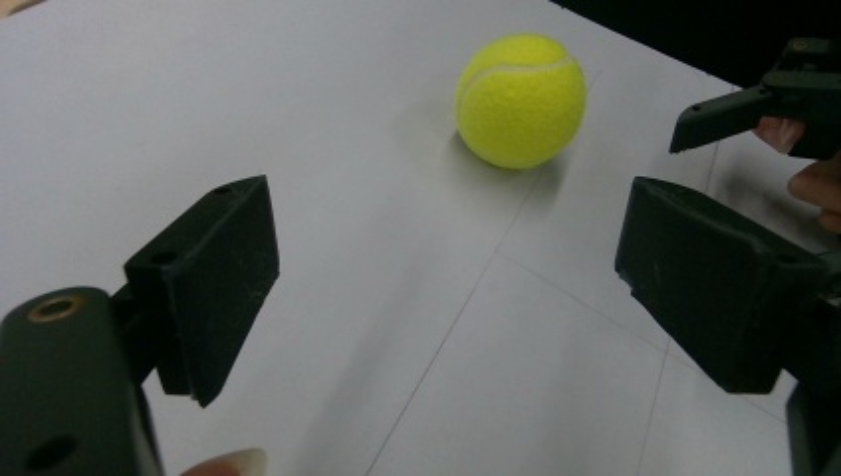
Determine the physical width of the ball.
64 mm.
